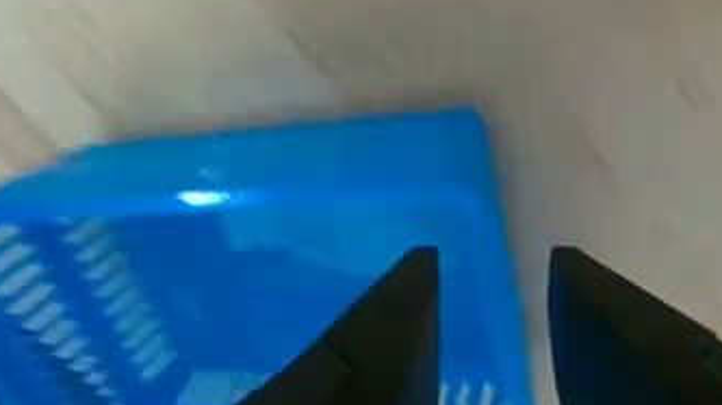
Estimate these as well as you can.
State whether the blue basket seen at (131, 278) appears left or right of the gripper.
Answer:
Left
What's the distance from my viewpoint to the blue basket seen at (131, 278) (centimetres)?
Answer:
21.7 cm
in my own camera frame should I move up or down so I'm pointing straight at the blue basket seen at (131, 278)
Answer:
Down
